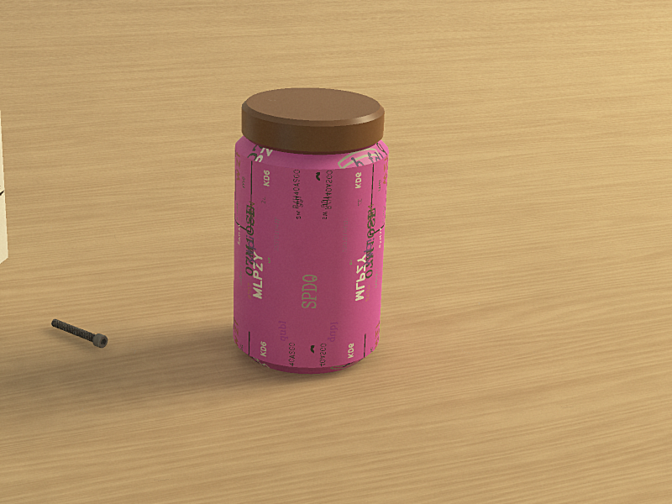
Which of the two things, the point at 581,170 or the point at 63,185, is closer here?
the point at 63,185

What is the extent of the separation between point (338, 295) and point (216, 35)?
2.552 feet

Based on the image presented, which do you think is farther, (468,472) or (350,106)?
(350,106)

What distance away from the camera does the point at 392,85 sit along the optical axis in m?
1.137

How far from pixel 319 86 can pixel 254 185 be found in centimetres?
56.7

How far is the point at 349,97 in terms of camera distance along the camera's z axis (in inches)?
23.42

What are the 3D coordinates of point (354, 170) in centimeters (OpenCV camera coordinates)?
(0.8, -3.5, 56.2)

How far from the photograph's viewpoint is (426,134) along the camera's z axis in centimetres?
98.9

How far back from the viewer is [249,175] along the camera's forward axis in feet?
1.871

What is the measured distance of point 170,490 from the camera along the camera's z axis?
1.634ft

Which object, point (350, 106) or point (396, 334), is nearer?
point (350, 106)

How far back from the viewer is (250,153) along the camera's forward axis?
1.868 ft

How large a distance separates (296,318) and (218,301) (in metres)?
0.101

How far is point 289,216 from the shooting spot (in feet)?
1.853

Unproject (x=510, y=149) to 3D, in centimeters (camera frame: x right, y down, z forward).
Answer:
(12.7, -7.5, 96.0)

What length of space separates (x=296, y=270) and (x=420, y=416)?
0.270 feet

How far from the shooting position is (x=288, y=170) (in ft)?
1.831

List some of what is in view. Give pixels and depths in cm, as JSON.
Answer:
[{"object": "jar", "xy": [309, 228], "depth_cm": 56.6}]
